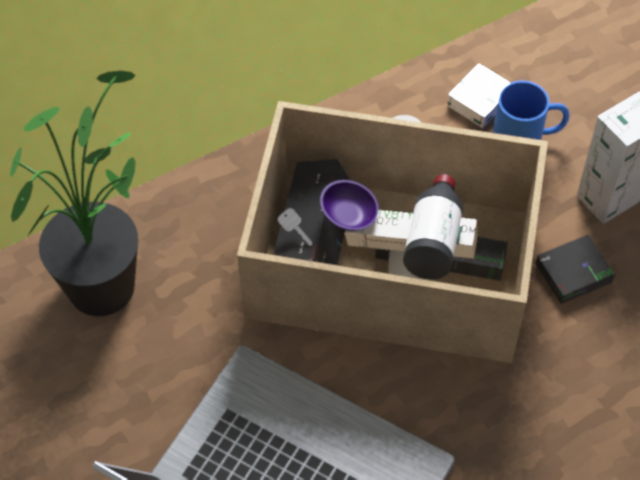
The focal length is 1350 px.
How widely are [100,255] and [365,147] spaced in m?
0.410

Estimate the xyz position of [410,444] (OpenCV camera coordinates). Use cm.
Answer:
(12.0, 27.2, 179.7)

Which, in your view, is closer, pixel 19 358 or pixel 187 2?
pixel 19 358

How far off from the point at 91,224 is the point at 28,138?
147.7cm

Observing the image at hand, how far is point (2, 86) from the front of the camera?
130.37 inches

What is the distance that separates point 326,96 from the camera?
3.285m

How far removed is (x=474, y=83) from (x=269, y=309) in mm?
510

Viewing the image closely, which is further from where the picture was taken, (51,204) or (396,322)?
(51,204)

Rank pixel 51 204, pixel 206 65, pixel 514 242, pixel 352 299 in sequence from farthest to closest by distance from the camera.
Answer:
pixel 206 65, pixel 51 204, pixel 514 242, pixel 352 299

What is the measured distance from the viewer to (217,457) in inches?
70.43

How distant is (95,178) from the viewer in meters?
3.162

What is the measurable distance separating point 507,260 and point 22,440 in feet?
2.386

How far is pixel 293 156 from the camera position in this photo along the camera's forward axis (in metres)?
1.998

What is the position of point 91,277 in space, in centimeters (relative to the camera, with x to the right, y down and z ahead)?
(-30.6, 5.0, 181.2)

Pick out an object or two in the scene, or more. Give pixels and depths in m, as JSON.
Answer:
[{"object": "bowl", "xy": [349, 205], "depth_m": 1.889}, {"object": "box", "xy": [477, 95], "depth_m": 2.087}]

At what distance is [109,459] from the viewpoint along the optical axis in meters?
1.803

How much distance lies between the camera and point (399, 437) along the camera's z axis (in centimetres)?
180.3

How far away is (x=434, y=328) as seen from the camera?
6.014ft
